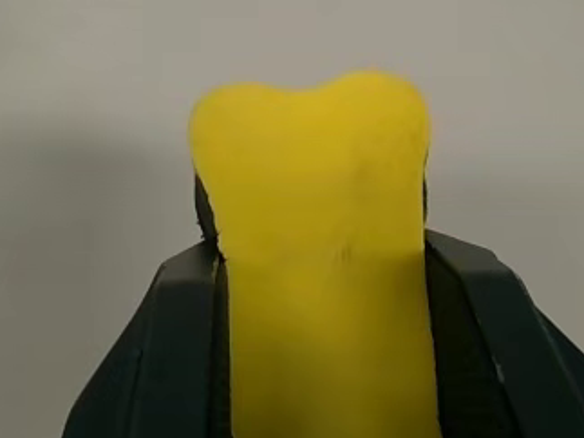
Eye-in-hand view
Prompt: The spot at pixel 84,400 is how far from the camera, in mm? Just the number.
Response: 66

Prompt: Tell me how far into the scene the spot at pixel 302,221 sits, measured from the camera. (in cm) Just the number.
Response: 8.9

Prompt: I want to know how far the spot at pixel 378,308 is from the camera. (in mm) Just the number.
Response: 85

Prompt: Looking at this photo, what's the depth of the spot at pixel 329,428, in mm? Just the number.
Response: 80

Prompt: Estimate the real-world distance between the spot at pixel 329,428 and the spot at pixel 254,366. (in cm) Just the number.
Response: 1.1

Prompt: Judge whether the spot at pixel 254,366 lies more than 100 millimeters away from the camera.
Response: No.

